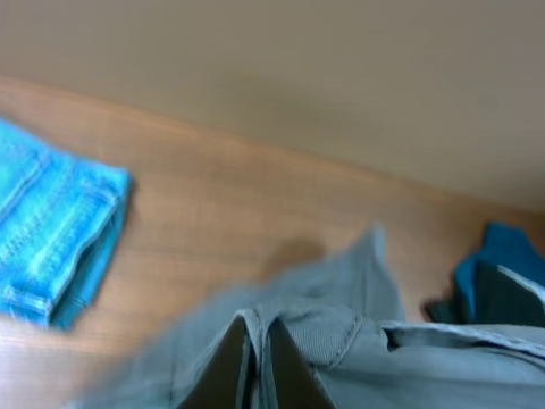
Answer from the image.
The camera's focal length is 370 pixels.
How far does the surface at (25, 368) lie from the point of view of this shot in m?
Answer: ~0.419 m
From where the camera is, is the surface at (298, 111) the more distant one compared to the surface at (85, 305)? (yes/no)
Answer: yes
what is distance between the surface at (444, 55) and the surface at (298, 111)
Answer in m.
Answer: ~0.220 m
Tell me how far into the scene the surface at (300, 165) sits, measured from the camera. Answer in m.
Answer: ~0.701 m
